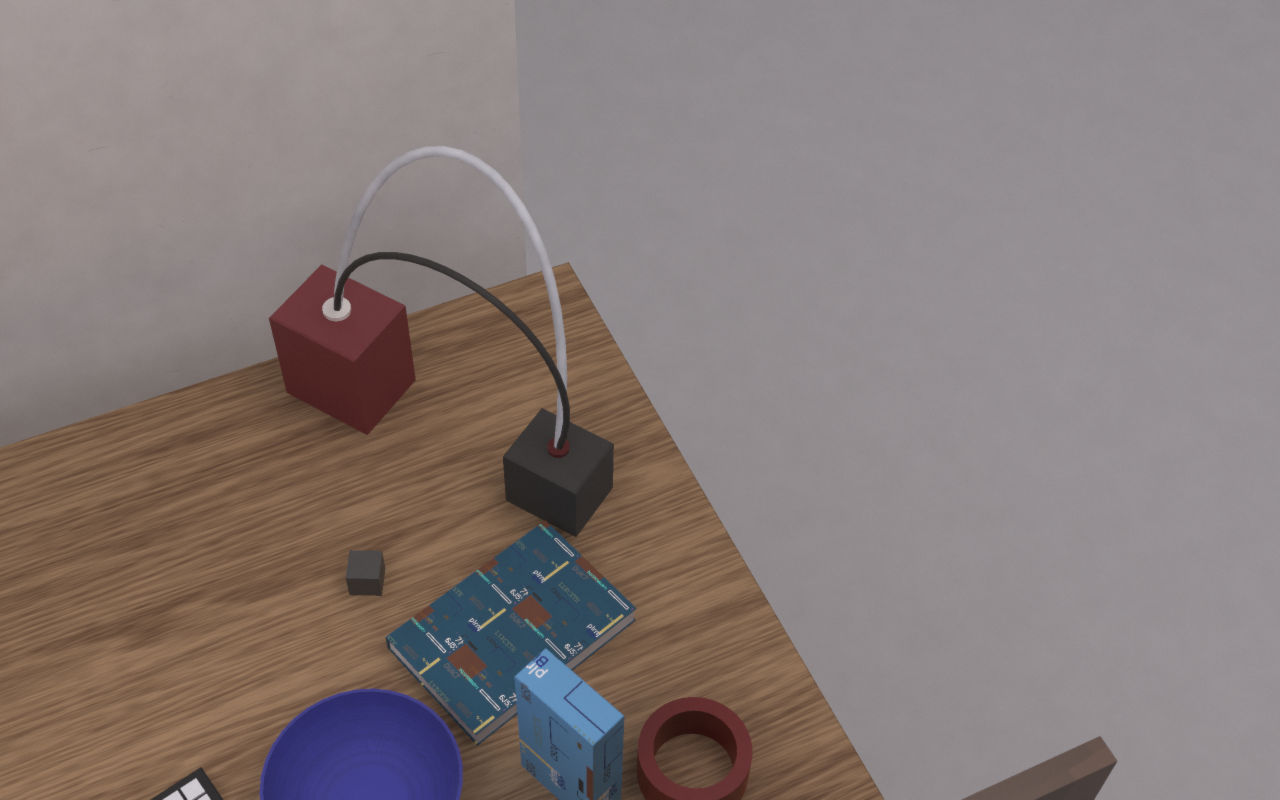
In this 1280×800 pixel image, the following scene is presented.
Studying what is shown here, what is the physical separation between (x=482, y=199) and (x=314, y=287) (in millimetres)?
367

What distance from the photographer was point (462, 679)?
152.7cm

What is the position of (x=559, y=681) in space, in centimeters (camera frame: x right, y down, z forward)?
(-6.8, 23.6, 135.9)

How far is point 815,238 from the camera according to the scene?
2.78m

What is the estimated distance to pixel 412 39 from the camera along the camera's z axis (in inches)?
69.16

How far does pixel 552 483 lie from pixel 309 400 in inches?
12.34

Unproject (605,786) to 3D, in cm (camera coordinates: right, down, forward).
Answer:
(-3.0, 33.8, 141.5)

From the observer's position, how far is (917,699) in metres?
2.25

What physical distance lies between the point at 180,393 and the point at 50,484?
16.6 centimetres

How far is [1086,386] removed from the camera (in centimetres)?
260.0

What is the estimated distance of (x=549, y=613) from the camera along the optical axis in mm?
1573

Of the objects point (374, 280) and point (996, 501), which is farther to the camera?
point (996, 501)

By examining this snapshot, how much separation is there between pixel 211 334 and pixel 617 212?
1004 mm

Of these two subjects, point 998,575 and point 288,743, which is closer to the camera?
point 288,743

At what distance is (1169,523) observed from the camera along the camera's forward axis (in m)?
2.44

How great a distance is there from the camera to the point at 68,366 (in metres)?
1.90

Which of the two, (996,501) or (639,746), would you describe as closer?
(639,746)
